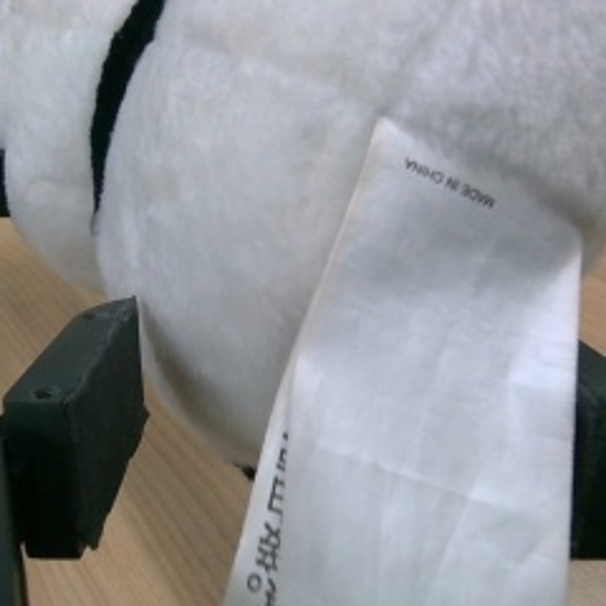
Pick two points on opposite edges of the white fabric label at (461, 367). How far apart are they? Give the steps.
True size ~ 3.4 cm
Edges: (288, 361), (576, 372)
Size in the image = sqrt((576 - 288)**2 + (372 - 361)**2) = 288 px
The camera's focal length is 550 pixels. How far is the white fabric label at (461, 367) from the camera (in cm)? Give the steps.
Depth = focal length * true size / size in the image = 550 * 3.4 / 288 = 6.5 cm
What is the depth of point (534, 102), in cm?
7.5
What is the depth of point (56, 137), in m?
0.15
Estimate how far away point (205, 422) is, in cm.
12.7
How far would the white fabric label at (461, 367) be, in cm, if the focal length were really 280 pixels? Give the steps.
Depth = focal length * true size / size in the image = 280 * 3.4 / 288 = 3.3 cm
